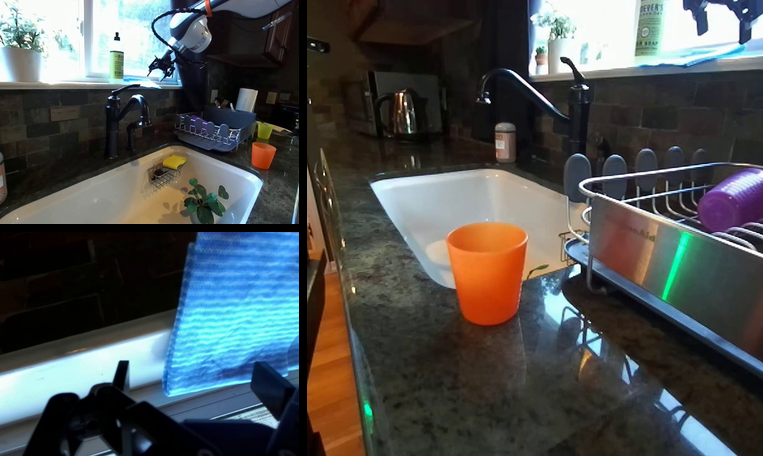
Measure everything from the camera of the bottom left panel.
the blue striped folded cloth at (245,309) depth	16.5 cm
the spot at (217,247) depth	12.8 cm
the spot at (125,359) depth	18.5 cm
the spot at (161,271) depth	23.7 cm
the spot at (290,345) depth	22.6 cm
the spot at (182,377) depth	19.0 cm
